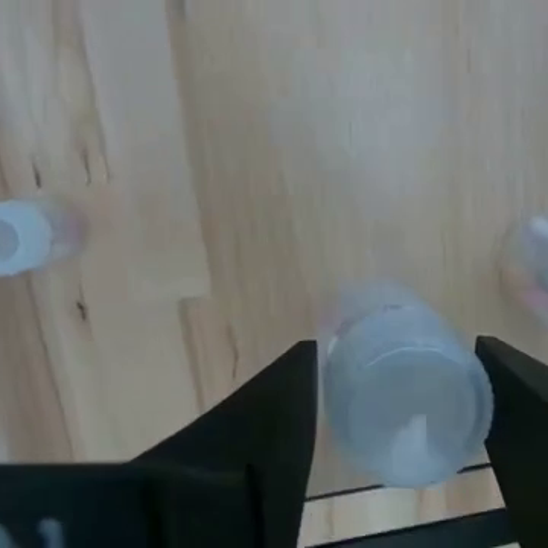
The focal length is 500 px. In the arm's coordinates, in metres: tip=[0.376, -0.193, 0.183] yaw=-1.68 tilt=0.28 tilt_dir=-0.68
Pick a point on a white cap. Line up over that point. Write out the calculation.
White cap: pixel (3, 229)
Spot straight below the gripper: (393, 361)
Error right in the picture ≈ -0.141 m
Error up in the picture ≈ 0.026 m
Picture right, in the arm's axes = (cos(yaw), sin(yaw)) = (cos(-1.68), sin(-1.68)) = (-0.109, -0.994)
Picture up, in the arm's axes = (-sin(yaw), cos(yaw)) = (0.994, -0.109)
Move = error right × picture right + error up × picture up = -0.141 × (-0.109, -0.994) + 0.026 × (0.994, -0.109) = (0.041, 0.137) m
New position = tip + move = (0.376, -0.193) + (0.041, 0.137) = (0.417, -0.056) m
Length of the move = √(0.041² + 0.137²) = 0.143 m
Lined up before moving (within 0.02 m)? 0.143 ≥ 0.02, so no
